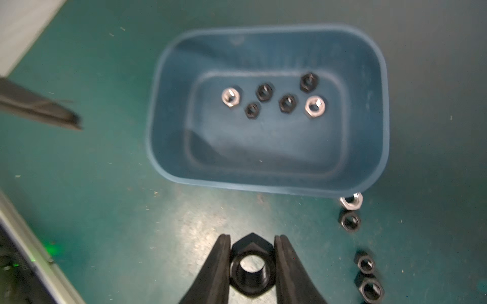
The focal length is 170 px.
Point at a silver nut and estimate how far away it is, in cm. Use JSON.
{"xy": [230, 95], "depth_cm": 23.6}
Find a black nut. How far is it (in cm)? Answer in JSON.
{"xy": [308, 83], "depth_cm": 22.4}
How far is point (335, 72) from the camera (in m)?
0.212
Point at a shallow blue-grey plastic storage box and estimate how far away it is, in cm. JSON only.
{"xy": [279, 152], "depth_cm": 22.7}
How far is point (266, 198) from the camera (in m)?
0.228
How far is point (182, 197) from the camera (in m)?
0.244
